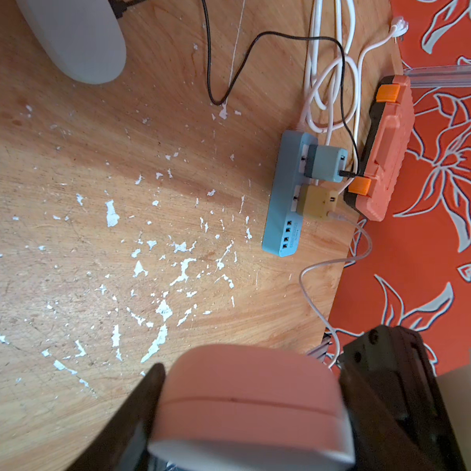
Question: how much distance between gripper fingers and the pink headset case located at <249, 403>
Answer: 3.1 centimeters

